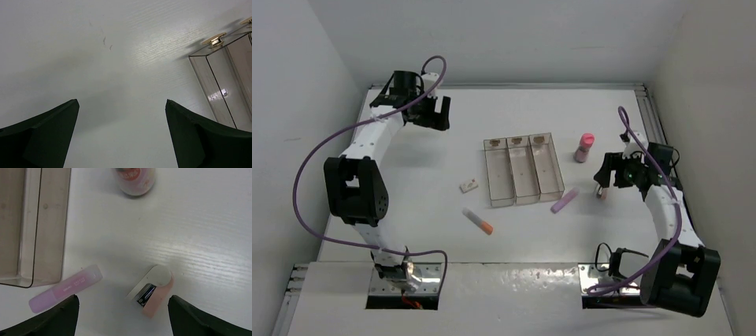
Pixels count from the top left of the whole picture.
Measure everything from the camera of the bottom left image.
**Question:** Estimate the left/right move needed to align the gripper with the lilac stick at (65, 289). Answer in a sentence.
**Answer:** The off-center distance of the lilac stick at (65, 289) from the gripper centerline is 8.1 cm to the left.

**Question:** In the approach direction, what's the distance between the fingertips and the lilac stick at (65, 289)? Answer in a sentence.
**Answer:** The lilac stick at (65, 289) lies ahead of the gripper tips, along the gripper axis, by 7.1 cm.

